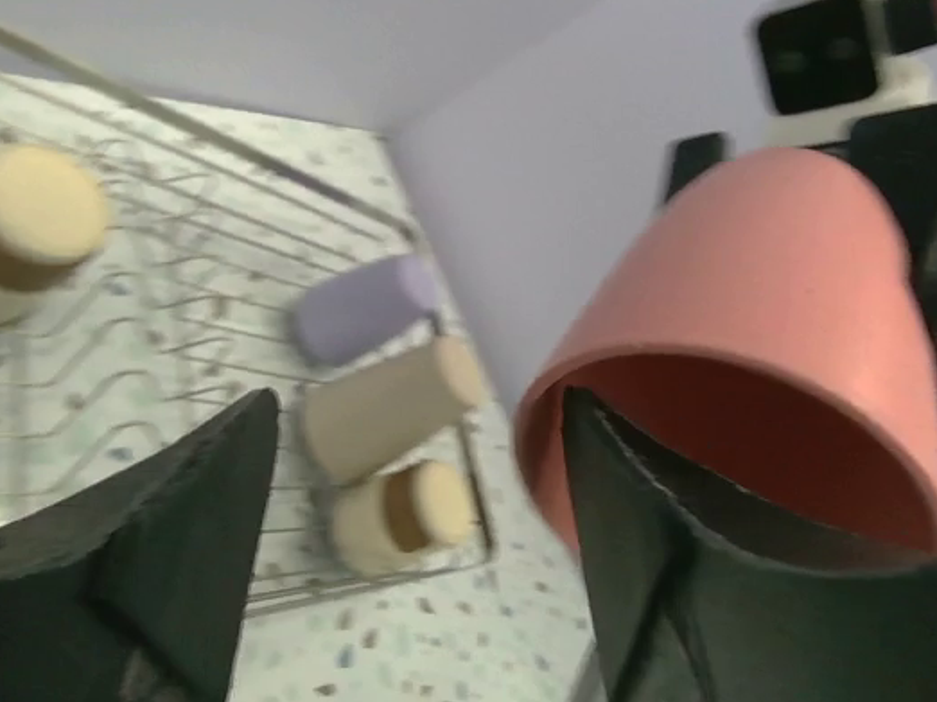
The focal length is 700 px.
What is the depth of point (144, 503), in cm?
8.6
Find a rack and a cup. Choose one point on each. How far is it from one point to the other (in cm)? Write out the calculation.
Rack: at (4, 421), depth ~ 38.8 cm
Cup: at (754, 331), depth ~ 11.0 cm
Difference across the image ~ 31.0 cm
Depth difference = 38.8 - 11.0 = 27.8 cm
Distance = sqrt(difference across the image**2 + depth difference**2) = sqrt(31.0**2 + 27.8**2) = 41.6 cm
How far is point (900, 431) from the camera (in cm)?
10.4
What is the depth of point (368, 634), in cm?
54.9
